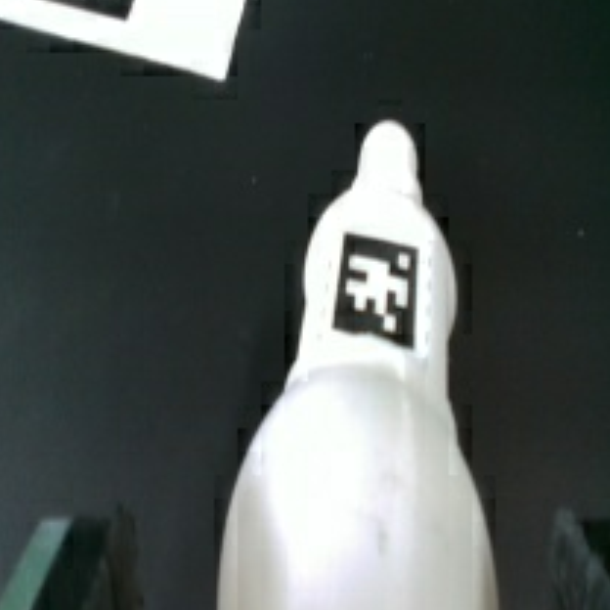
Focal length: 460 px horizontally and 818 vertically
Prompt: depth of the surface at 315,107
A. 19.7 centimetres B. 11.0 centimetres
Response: A

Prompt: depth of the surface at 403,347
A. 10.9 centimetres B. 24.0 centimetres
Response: A

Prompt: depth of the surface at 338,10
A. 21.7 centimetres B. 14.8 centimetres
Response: A

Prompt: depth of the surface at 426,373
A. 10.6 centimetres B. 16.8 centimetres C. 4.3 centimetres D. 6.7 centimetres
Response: A

